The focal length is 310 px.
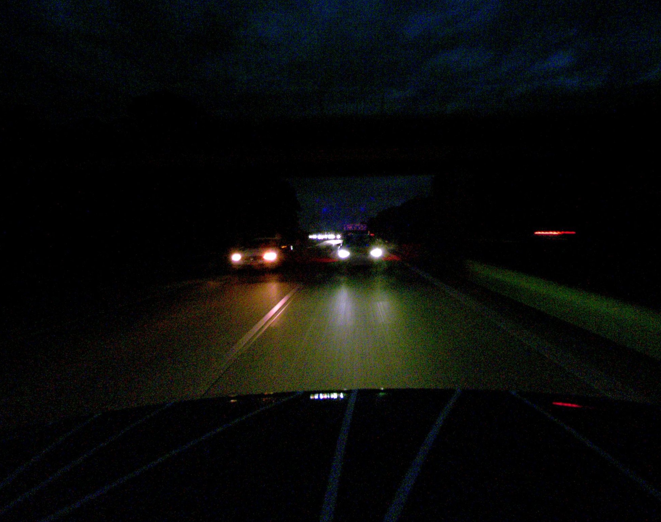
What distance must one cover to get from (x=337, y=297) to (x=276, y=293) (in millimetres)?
1875

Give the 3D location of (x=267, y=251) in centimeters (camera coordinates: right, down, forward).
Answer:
(-273, -43, 1370)

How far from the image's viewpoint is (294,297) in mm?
8287

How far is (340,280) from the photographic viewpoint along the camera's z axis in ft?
35.0

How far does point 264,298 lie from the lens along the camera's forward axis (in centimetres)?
830

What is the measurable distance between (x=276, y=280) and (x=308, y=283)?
1.56 metres

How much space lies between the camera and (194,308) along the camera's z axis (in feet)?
24.9

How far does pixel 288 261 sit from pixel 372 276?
569 centimetres

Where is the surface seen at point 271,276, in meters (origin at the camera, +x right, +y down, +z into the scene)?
(-2.40, 0.59, 12.84)

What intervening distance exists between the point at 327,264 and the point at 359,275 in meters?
5.26

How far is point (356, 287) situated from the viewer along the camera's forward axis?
30.1 feet

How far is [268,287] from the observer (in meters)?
9.99

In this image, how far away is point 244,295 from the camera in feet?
29.1

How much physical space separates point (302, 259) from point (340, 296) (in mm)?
11912

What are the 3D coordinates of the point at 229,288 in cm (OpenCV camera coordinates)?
(-320, 86, 1015)

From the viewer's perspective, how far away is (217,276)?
43.1 ft

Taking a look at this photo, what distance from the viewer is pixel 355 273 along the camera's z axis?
38.6 ft

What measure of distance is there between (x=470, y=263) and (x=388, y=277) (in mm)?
2814
